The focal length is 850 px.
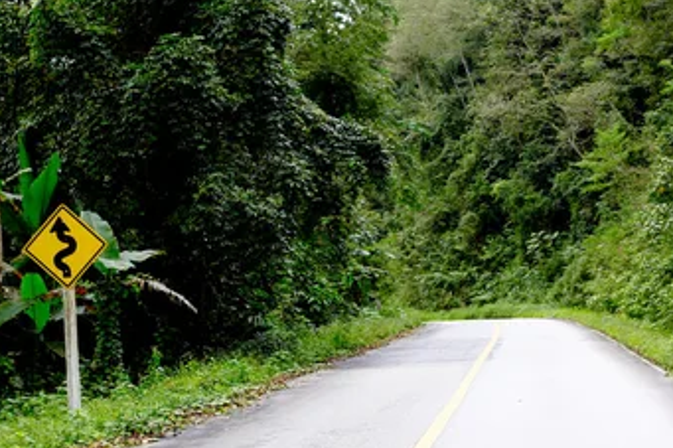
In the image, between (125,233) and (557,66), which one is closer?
(125,233)

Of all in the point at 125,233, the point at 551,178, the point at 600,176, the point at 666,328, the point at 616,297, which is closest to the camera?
the point at 125,233

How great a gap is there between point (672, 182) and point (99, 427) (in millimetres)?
20561

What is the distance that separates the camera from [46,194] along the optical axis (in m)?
13.0

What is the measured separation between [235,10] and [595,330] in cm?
1479

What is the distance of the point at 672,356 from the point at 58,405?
9805 millimetres

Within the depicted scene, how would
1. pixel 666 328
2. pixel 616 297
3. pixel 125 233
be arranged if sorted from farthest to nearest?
1. pixel 616 297
2. pixel 666 328
3. pixel 125 233

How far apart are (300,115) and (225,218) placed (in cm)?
303

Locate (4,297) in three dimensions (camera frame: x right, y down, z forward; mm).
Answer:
(-4633, 1040, 12323)

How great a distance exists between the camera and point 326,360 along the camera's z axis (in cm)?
1738

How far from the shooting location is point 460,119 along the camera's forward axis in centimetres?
5357

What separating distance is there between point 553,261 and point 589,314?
11.2 meters

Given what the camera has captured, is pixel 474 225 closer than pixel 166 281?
No

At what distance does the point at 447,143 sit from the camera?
5402 cm

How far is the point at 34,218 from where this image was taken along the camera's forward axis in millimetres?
13136

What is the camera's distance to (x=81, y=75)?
15.5 metres

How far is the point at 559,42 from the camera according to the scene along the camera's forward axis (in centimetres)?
4350

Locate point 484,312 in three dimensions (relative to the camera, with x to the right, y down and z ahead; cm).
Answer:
(741, 444, 4203)

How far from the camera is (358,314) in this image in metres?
27.2

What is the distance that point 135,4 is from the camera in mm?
16650

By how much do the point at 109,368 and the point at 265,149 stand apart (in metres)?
4.65

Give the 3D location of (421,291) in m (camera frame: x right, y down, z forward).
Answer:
(5.30, 4.18, 52.65)
